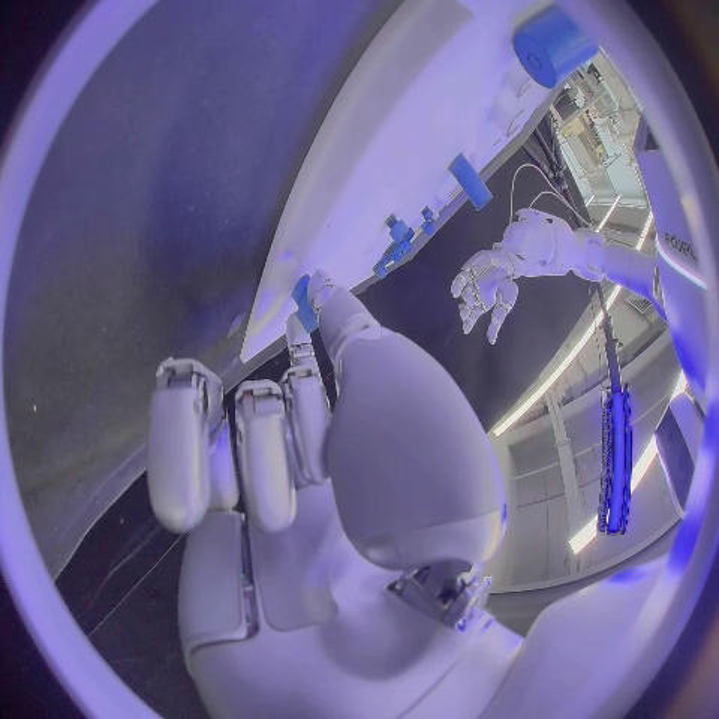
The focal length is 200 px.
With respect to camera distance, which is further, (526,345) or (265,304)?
(526,345)

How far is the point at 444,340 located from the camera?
1058mm

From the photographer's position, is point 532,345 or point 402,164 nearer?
point 402,164

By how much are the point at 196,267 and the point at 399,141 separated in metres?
0.088

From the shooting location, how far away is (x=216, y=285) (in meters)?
0.079

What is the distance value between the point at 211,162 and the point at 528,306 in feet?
4.542

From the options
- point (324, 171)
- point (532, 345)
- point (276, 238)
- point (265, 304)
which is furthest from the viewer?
point (532, 345)

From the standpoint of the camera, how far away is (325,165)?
0.062 m

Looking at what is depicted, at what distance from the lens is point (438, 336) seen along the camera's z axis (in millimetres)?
1060

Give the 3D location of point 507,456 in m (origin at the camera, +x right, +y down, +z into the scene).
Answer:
(2.038, 1.033, 2.079)

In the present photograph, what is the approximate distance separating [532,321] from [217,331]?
4.655ft

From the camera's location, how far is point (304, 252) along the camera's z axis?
8.6 cm

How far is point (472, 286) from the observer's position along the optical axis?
1.125 feet

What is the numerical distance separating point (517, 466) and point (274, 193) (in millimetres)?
3327

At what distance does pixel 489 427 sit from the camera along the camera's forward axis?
112.0cm

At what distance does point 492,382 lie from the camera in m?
1.048

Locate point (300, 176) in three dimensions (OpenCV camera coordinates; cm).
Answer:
(-2.1, -5.9, 6.7)

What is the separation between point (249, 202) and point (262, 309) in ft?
0.239

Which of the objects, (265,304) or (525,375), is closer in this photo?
(265,304)

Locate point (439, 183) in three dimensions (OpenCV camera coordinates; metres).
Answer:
(0.077, -0.123, 0.142)

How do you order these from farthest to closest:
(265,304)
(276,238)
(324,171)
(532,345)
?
(532,345) → (265,304) → (276,238) → (324,171)

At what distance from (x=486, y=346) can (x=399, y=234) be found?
1.147 m

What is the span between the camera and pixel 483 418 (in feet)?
3.661
